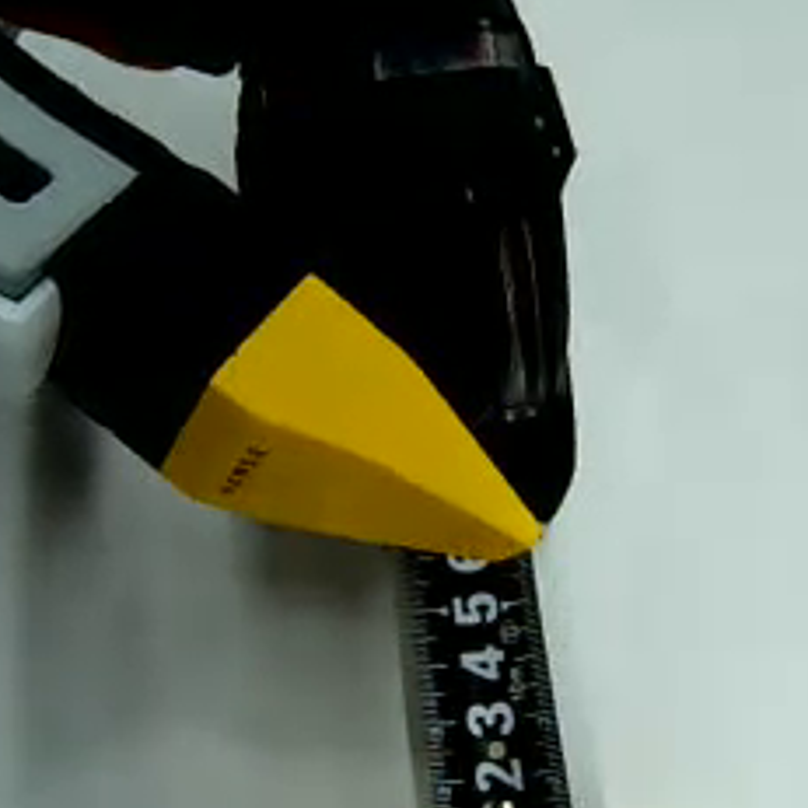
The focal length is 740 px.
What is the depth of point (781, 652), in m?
0.139
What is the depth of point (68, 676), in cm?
14.1
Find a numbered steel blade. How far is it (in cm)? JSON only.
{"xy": [487, 732], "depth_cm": 11.1}
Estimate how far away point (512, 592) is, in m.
0.120
